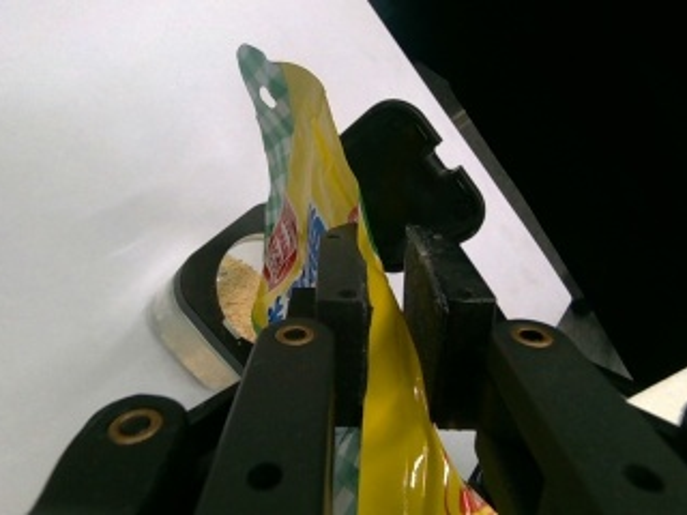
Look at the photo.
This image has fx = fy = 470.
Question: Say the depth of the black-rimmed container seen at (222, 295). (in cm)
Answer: 21.4

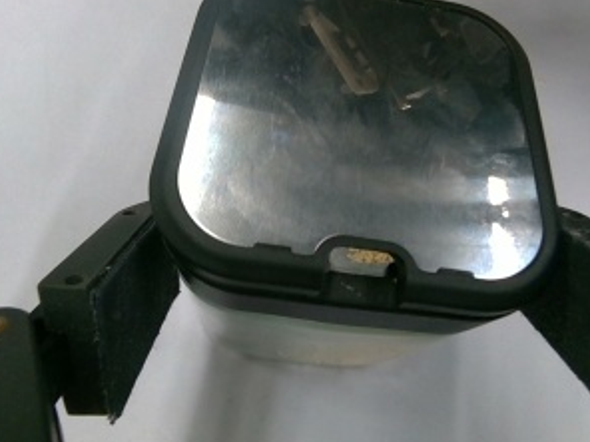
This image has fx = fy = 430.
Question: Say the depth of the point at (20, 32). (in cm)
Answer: 19.2

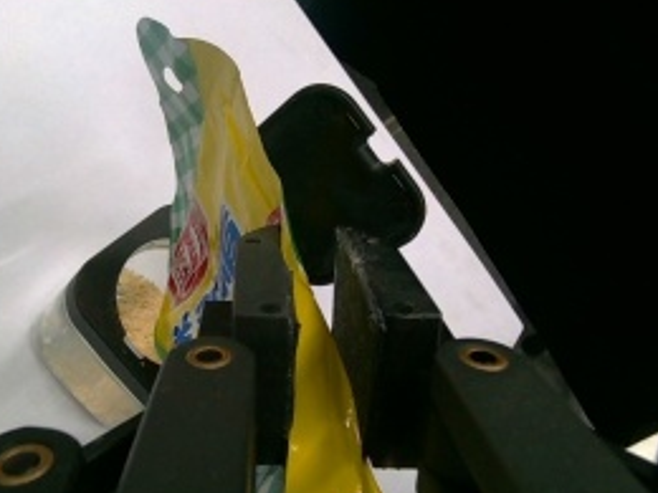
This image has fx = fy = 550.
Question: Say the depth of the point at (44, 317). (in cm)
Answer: 25.8

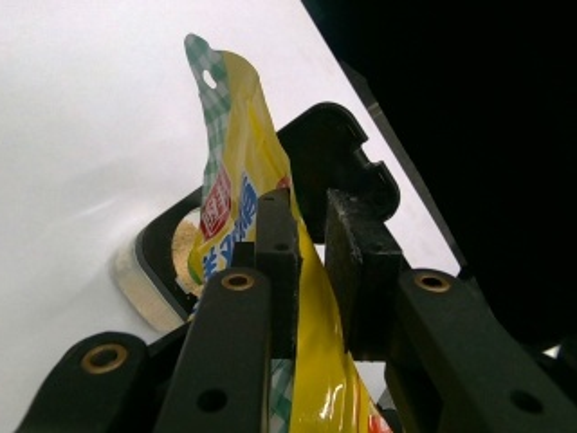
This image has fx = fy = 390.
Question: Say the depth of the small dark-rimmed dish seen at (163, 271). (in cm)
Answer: 20.2

